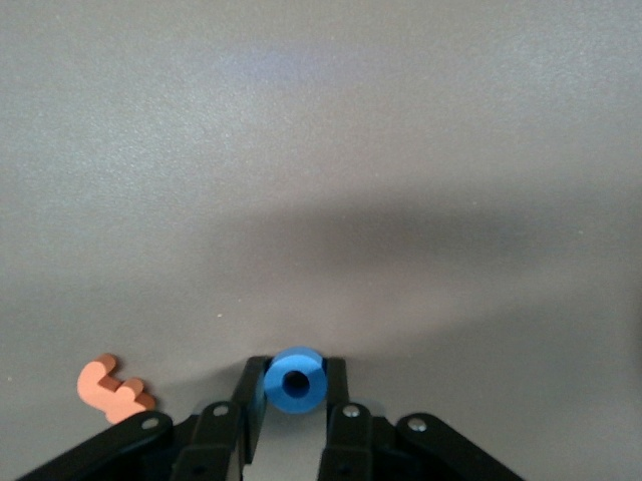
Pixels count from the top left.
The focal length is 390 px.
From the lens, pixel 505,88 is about 5.7 inches away.
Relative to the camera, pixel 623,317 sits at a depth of 6.2 inches.
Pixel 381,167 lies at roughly 5.8 inches from the camera.
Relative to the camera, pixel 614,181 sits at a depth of 5.9 inches.
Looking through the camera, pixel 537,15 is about 5.5 inches away.
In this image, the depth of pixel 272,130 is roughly 5.7 inches.
